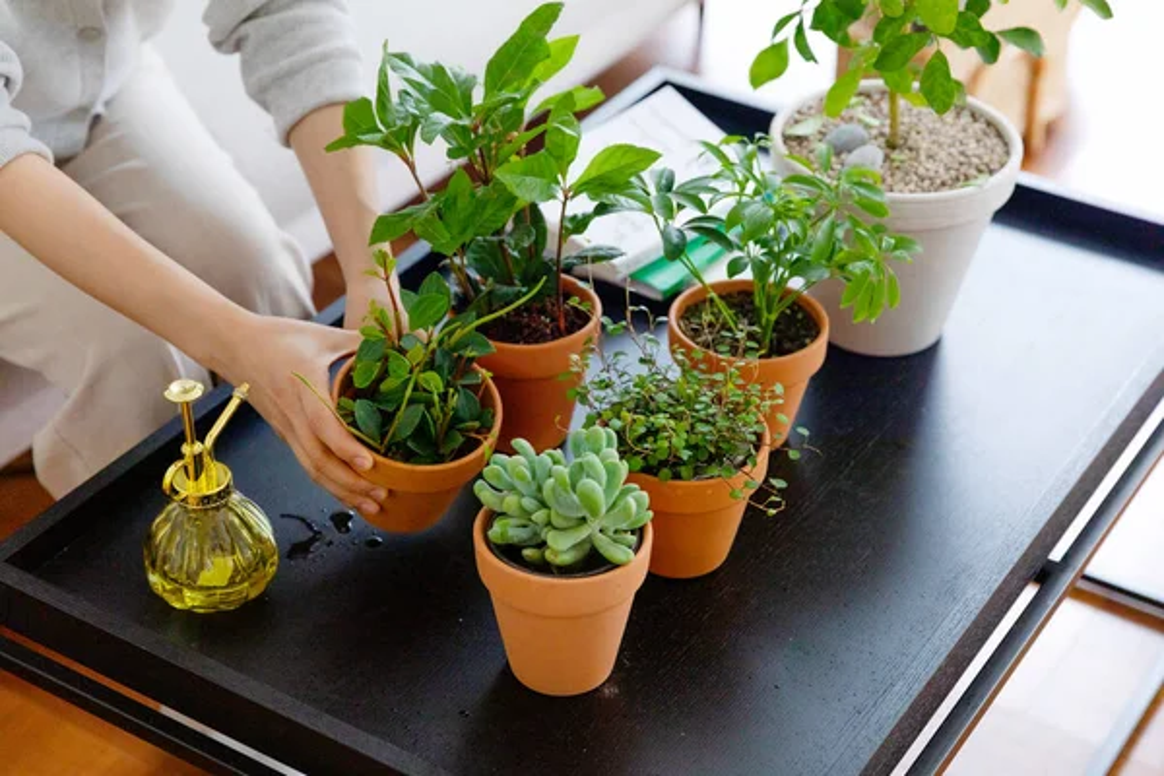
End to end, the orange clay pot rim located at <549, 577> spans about 0.3ft.
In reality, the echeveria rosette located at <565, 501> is 0.3ft wide.
